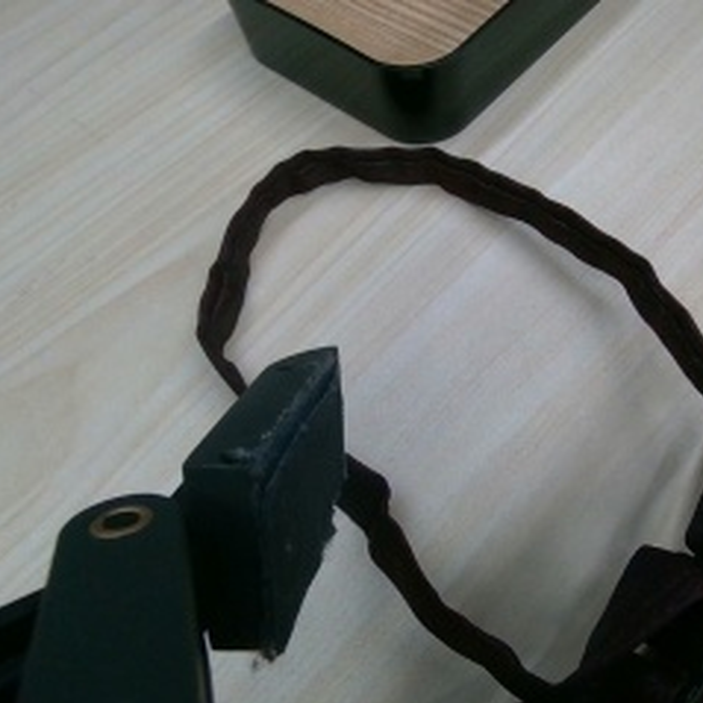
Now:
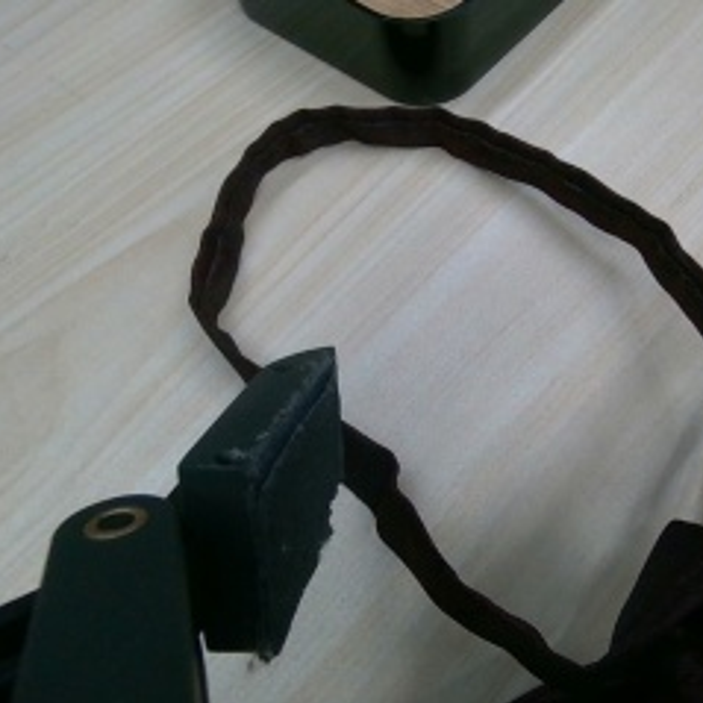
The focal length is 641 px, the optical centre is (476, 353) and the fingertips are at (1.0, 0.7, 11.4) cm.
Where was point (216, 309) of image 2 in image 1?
[222, 340]
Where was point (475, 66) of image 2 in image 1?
[469, 106]
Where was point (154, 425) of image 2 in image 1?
[163, 449]
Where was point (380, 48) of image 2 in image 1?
[380, 92]
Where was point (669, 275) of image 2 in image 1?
[649, 308]
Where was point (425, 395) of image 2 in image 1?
[417, 423]
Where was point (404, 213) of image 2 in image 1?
[401, 247]
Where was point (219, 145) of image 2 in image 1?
[228, 182]
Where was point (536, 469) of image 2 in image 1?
[522, 494]
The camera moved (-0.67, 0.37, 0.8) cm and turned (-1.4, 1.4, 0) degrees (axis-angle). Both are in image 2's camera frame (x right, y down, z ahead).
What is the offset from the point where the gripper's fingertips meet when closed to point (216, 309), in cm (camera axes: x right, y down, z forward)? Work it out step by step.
In image 1: (222, 340)
Lens distortion: small
Corrected for the turn = (222, 340) rotated by (1.4, -1.4, 0) degrees = (203, 324)
Disparity in y = 324 - 309 = 15 px
Pixels from centre = 324 - 353 = -29 px
Depth = (focal length * move down - pixels from centre * move ahead) / disparity = (641 * 0.37 - (-29) * 0.8) / 15 = (237.17 - (-23.2)) / 15 = 260.37 / 15 = 17.4 cm
Right of the camera = (x - centre x) * depth / focal length = (216 - 476) * 17.4 / 641 = -7.1 cm
Down from the camera = (y - centre y) * depth / focal length = (309 - 353) * 17.4 / 641 = -1.2 cm
Offset = (right, down, depth) - fingertips = (-7.1, -1.2, 17.4) - (1.0, 0.7, 11.4) = (-8.1, -1.9, 6.0) cm
Between the fingers? no
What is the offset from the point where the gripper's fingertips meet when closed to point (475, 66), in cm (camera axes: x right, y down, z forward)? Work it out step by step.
In image 1: (469, 106)
Lens distortion: small
Corrected for the turn = (469, 106) rotated by (1.4, -1.4, 0) degrees = (453, 88)
Disparity in x = 453 - 475 = -22 px
Pixels from centre = 453 - 476 = -23 px
Depth = (focal length * move right - pixels from centre * move ahead) / disparity = (641 * (-0.67) - (-23) * 0.8) / (-22) = (-429.47 - (-18.4)) / (-22) = -411.07 / (-22) = 18.7 cm
Right of the camera = (x - centre x) * depth / focal length = (475 - 476) * 18.7 / 641 = 0.0 cm
Down from the camera = (y - centre y) * depth / focal length = (66 - 353) * 18.7 / 641 = -8.4 cm
Offset = (right, down, depth) - fingertips = (0.0, -8.4, 18.7) - (1.0, 0.7, 11.4) = (-1.0, -9.1, 7.3) cm
Between the fingers? no
